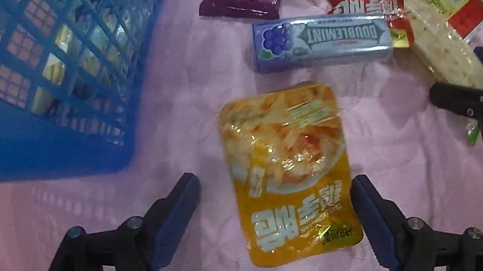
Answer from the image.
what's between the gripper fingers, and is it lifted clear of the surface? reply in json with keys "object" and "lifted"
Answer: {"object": "yellow food packet", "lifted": false}
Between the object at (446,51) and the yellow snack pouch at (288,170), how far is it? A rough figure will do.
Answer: 5 in
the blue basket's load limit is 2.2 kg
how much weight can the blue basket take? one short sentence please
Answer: the blue basket can take up to 2.2 kg.
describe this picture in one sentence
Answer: a gripper's two dark fingers are on either side of a yellow food packet on a pinkish-purple cloth, with a blue plastic basket to the left and other small packaged items near the top.
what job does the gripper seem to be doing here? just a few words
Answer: picking up a packaged snack
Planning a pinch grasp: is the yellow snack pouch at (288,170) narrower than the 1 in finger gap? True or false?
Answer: False
